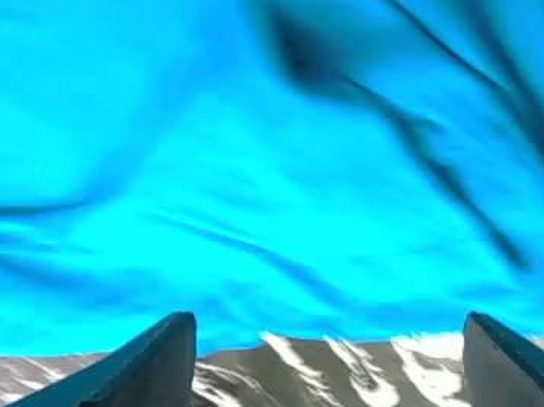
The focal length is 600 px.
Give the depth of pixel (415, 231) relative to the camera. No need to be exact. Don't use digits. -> eight inches
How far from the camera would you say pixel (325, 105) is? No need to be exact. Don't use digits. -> seven inches
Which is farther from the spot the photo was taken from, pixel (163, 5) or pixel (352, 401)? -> pixel (352, 401)
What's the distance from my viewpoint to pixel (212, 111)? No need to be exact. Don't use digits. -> eight inches
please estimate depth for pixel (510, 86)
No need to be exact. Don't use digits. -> six inches
